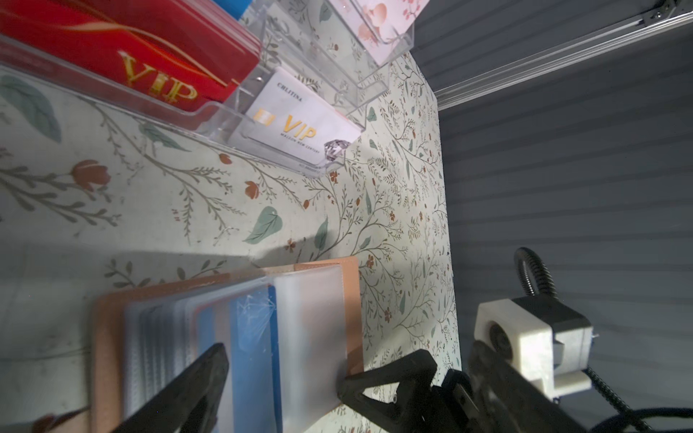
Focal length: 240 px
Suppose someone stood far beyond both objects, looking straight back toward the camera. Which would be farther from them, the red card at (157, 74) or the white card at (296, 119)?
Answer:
the red card
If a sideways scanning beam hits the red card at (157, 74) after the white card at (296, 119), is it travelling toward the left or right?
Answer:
left
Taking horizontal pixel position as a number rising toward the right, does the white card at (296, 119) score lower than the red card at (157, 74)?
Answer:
no
